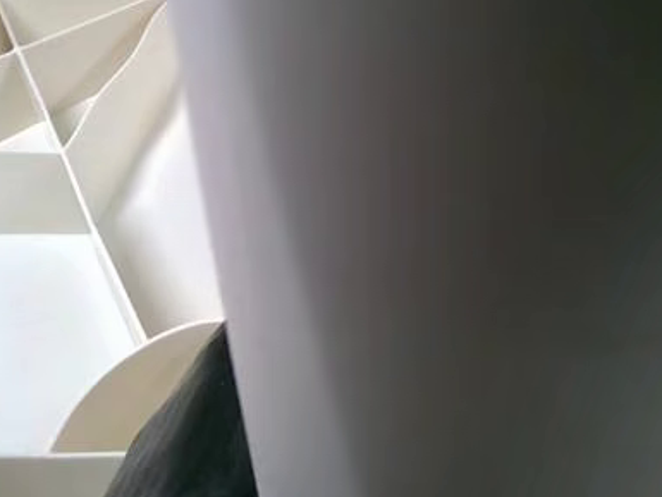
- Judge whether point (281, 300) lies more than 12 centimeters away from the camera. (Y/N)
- N
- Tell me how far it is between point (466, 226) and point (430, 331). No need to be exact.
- 1 centimeter
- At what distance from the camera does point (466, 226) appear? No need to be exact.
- 5 centimeters
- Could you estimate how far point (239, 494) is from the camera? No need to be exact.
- 6 centimeters
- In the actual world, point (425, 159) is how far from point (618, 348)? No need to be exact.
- 2 centimeters
